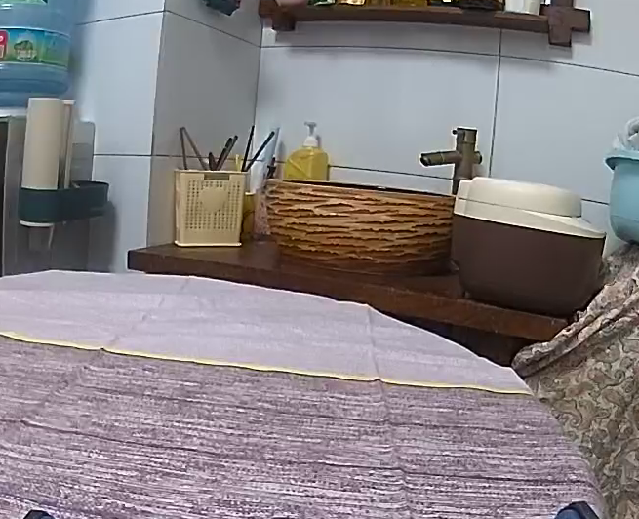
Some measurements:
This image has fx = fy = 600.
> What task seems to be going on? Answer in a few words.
No clear task is underway.
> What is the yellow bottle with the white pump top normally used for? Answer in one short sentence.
It is normally used to dispense a liquid such as soap.
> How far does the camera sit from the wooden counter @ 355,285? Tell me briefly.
Roughly 94.2cm.
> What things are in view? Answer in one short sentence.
There is a cloth-covered table, a wooden counter with a textured brown basin, a faucet, a yellow pump bottle, a cream basket, a brown and white container, a blue water jug and a wall shelf.
